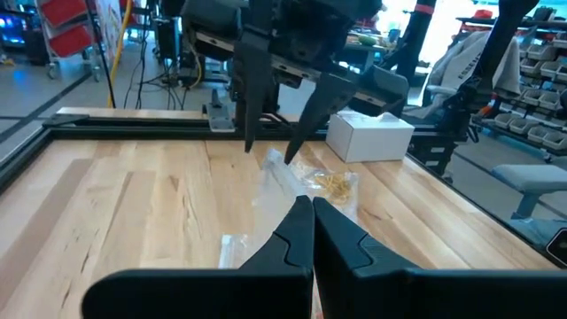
Find the depth of point (49, 103). Report lengths in millimetres. Format: JSON
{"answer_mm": 2568}
How far would I have to move to get from point (390, 288) to point (182, 153) in a straight line, in millimetres? Format: JSON
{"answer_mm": 544}
Which is further off, point (201, 35) or point (220, 90)? Format: JSON
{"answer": "point (220, 90)"}
the depth at point (542, 142), in millimetres? Format: JSON
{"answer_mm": 2740}
How far away does point (182, 153) sit from the point where this was shot, in millimetres? Format: JSON
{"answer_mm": 542}
Is point (89, 201) farther from the camera than point (390, 288), or is it the other way around? Format: JSON
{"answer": "point (89, 201)"}
